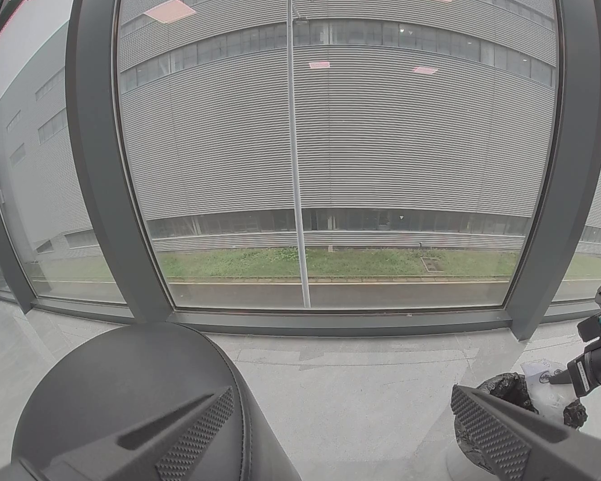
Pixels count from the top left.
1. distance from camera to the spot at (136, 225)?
Approximately 29.9 inches
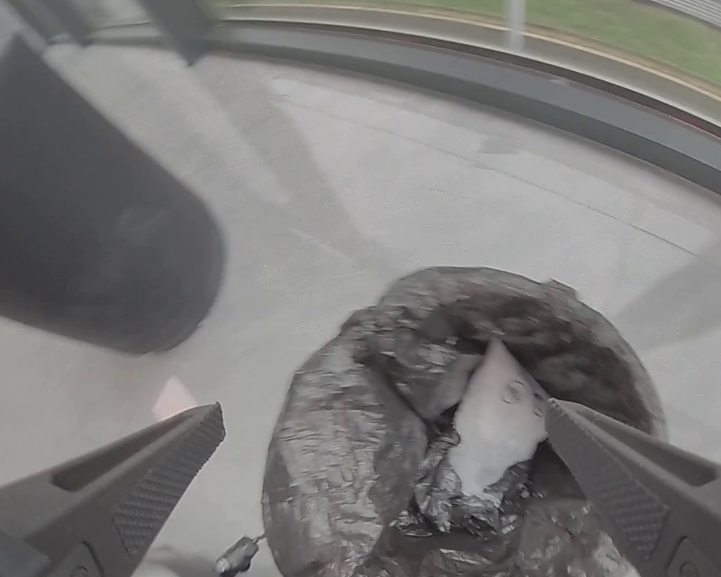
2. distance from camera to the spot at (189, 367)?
Approximately 21.1 inches
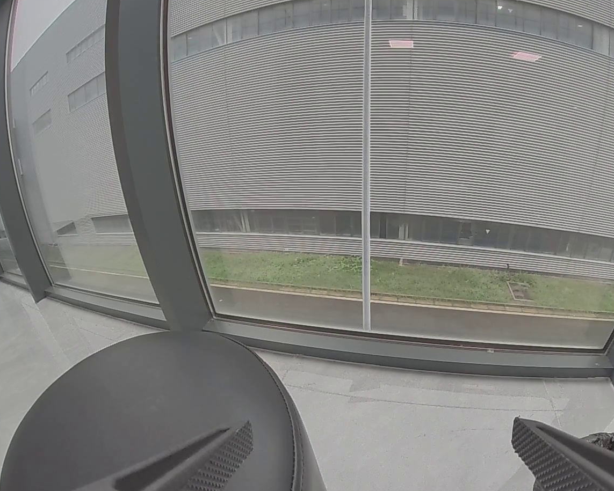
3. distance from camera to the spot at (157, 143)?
Approximately 29.5 inches
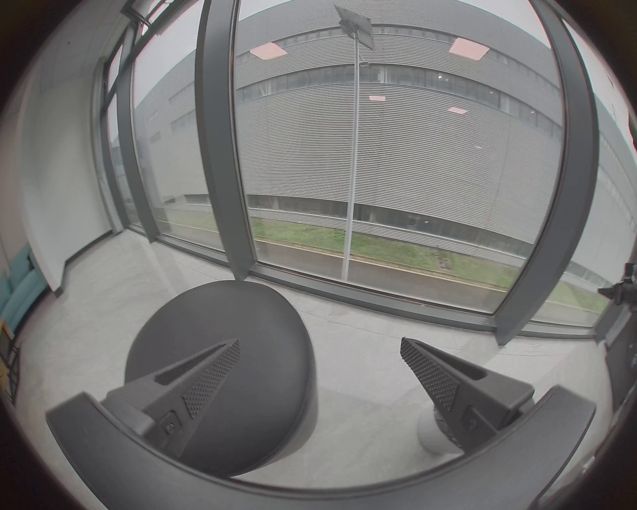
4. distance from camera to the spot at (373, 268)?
Approximately 30.6 inches
